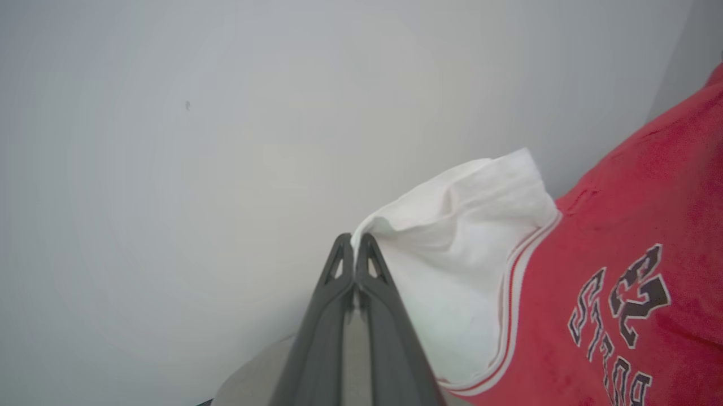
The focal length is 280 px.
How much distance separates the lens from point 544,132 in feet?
1.496

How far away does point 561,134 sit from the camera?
45.8cm

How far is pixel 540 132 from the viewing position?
456 mm
